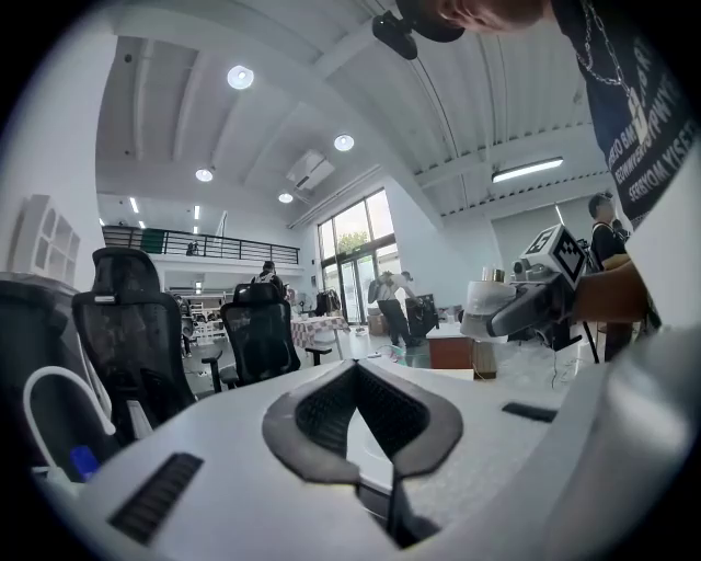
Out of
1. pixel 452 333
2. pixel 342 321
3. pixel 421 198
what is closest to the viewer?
pixel 452 333

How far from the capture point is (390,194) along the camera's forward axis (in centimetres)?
460.5

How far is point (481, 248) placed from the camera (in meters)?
3.225

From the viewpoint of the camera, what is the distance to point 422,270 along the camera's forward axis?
4071mm

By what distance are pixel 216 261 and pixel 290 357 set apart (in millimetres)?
5384

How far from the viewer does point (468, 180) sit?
2.267 metres

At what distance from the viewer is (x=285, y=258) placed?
21.353 feet

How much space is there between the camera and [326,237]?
652.8cm

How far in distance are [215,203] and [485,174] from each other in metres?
7.743

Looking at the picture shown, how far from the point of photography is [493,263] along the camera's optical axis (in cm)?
306.7

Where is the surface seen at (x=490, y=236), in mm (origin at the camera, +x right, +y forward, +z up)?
(3183, 3088, 983)

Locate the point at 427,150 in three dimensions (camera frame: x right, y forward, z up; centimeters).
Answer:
(97.3, 169.2, 163.9)

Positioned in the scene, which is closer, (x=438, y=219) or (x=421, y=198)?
(x=421, y=198)

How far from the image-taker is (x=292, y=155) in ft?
14.466

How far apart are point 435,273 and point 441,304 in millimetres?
776

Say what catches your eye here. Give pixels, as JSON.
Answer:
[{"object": "bottle", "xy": [490, 308]}]

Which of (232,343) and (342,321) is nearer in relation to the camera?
(232,343)

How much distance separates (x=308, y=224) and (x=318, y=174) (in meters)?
2.177
